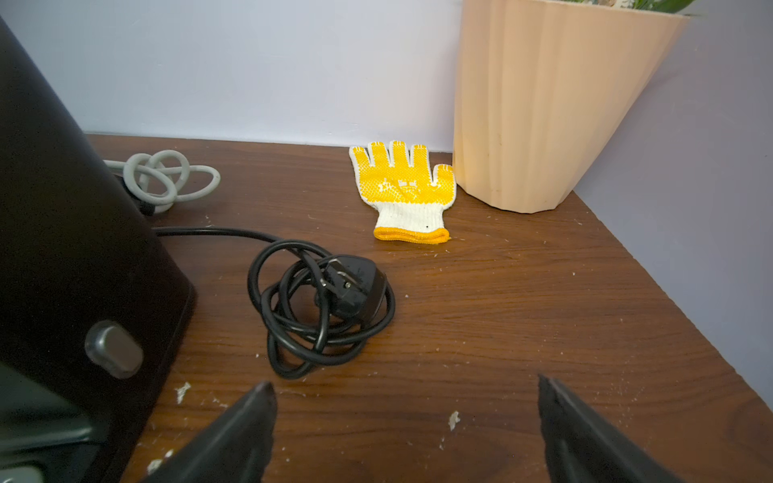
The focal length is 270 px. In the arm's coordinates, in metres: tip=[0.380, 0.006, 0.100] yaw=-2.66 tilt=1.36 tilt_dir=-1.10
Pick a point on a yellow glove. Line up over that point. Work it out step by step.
Yellow glove: at (405, 188)
Where the gripper would land: (394, 471)
Offset right in the picture ≈ 0.010 m
Offset up in the picture ≈ 0.254 m
Picture right, in the arm's axes = (cos(yaw), sin(yaw)) = (cos(-2.66), sin(-2.66)) = (-0.886, -0.463)
Picture up, in the arm's axes = (-sin(yaw), cos(yaw)) = (0.463, -0.886)
Move = offset right · picture right + offset up · picture up = 0.010 · (-0.886, -0.463) + 0.254 · (0.463, -0.886) = (0.109, -0.230) m
Goal = tip + move = (0.380, 0.006) + (0.109, -0.230) = (0.489, -0.224) m
Length of the move = √(0.109² + (-0.230)²) = 0.255 m
Lined up to begin with (within 0.02 m)? 0.255 ≥ 0.02, so no
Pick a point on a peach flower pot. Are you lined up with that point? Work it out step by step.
Peach flower pot: at (544, 104)
Where the gripper would land: (394, 471)
Offset right in the picture ≈ 0.122 m
Offset up in the picture ≈ 0.207 m
Picture right, in the arm's axes = (cos(yaw), sin(yaw)) = (cos(-2.66), sin(-2.66)) = (-0.886, -0.463)
Picture up, in the arm's axes = (-sin(yaw), cos(yaw)) = (0.463, -0.886)
Move = offset right · picture right + offset up · picture up = 0.122 · (-0.886, -0.463) + 0.207 · (0.463, -0.886) = (-0.012, -0.240) m
Goal = tip + move = (0.380, 0.006) + (-0.012, -0.240) = (0.368, -0.234) m
Length of the move = √((-0.012)² + (-0.240)²) = 0.240 m
Lined up (within 0.02 m)? 0.240 ≥ 0.02, so no
